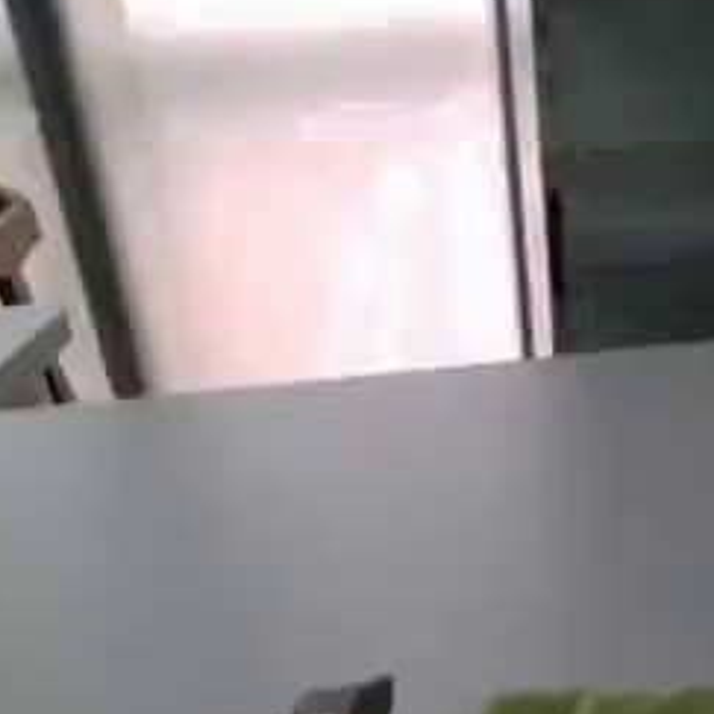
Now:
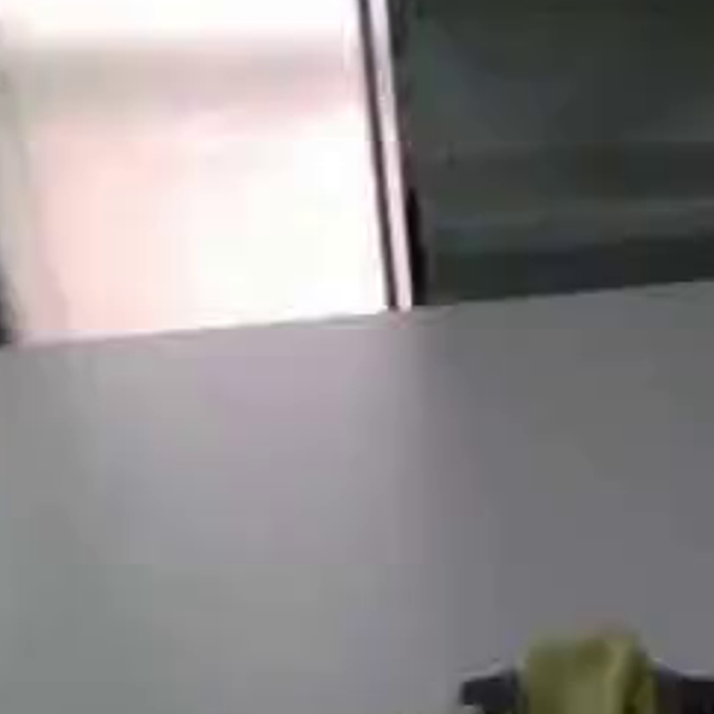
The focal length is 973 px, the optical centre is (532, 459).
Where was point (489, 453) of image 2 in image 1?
[698, 601]
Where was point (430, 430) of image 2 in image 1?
[612, 554]
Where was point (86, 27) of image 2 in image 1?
[214, 22]
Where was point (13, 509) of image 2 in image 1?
[69, 667]
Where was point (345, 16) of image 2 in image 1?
[479, 0]
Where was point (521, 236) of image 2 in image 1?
[675, 242]
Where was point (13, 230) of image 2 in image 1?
[140, 233]
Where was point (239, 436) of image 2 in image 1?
[361, 553]
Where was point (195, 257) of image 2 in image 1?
[321, 258]
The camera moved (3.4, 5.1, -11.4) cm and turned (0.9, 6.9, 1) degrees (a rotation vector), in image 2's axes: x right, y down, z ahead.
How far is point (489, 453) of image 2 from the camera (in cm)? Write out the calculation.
Match in image 1: (698, 601)
Lens distortion: small
Corrected for the turn = (698, 601) rotated by (-0.9, -6.9, -1) degrees = (582, 613)
Parallax in y = 613 - 453 = 160 px
Pixels from centre = 613 - 459 = 154 px
Depth = (focal length * move down - pixels from centre * move ahead) / parallax = (973 * 5.1 - 154 * (-11.4)) / 160 = (4962.3 - (-1755.6)) / 160 = 6717.9 / 160 = 42.0 cm
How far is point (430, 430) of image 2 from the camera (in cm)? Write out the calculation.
Match in image 1: (612, 554)
Lens distortion: small
Corrected for the turn = (612, 554) rotated by (-0.9, -6.9, -1) degrees = (496, 569)
Parallax in y = 569 - 430 = 139 px
Pixels from centre = 569 - 459 = 110 px
Depth = (focal length * move down - pixels from centre * move ahead) / parallax = (973 * 5.1 - 110 * (-11.4)) / 139 = (4962.3 - (-1254)) / 139 = 6216.3 / 139 = 44.7 cm
